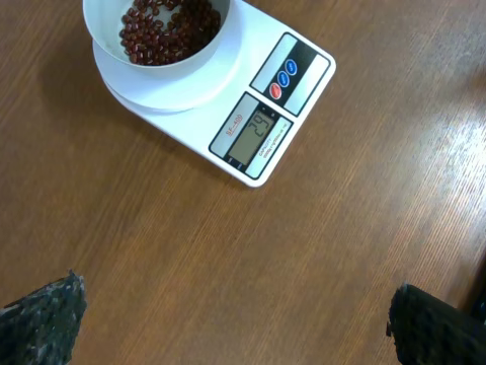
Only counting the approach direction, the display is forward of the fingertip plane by 0.24 m.
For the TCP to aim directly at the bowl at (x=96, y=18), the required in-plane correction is 0.12 m left and 0.08 m up.
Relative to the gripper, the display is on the right.
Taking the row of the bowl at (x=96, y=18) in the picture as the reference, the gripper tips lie below it.
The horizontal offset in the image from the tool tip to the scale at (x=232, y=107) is 0.01 m left.
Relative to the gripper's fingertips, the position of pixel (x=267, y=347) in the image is lower.
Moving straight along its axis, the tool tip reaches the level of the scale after 0.24 m.
